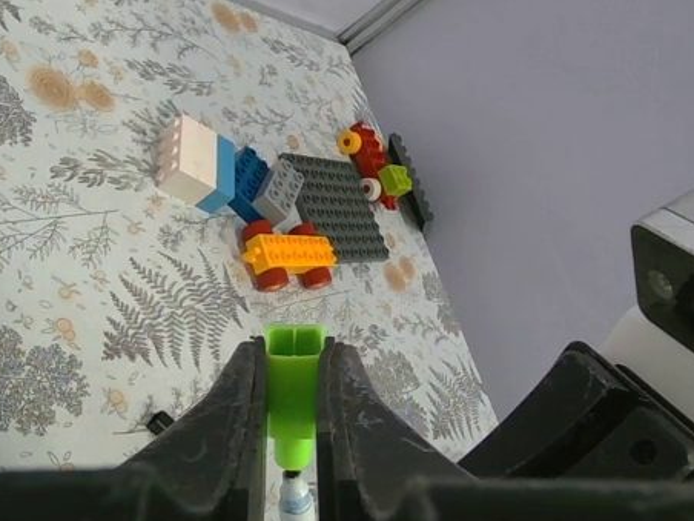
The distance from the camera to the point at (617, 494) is 3.4 centimetres.
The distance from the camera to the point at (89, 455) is 40.7 centimetres.
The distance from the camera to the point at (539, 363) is 86.1 centimetres.
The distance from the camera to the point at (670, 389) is 20.7 centimetres.
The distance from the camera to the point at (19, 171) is 45.6 centimetres.
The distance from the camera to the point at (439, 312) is 83.7 centimetres.
